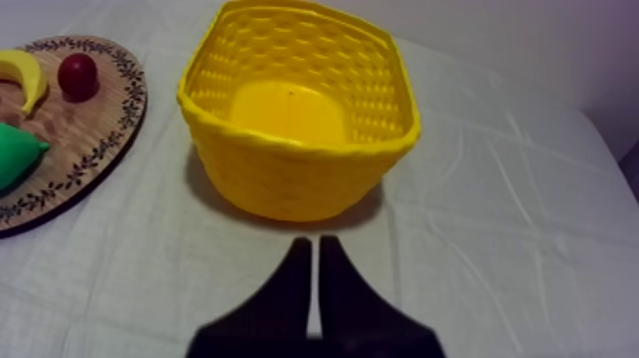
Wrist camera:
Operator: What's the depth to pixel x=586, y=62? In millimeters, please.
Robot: 611
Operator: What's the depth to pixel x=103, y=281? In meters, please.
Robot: 0.228
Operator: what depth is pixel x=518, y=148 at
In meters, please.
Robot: 0.490
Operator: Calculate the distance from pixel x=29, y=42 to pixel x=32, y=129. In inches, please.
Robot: 7.9
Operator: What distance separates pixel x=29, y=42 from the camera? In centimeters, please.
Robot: 36.8
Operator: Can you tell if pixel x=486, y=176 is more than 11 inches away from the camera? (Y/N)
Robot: Y
